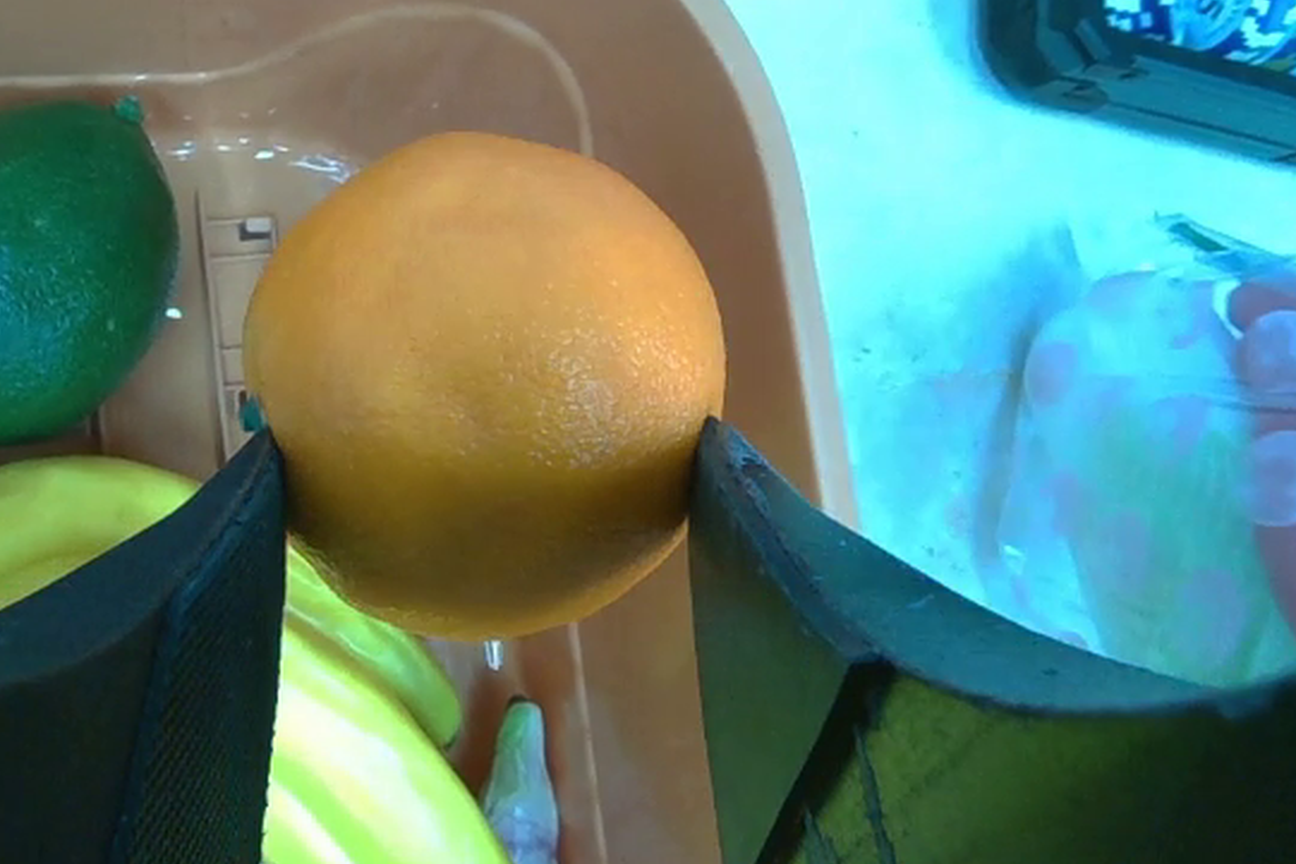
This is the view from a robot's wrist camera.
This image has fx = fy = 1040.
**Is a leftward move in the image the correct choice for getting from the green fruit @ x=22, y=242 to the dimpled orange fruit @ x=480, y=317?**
No

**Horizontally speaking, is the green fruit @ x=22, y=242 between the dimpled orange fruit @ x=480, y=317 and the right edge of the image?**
No

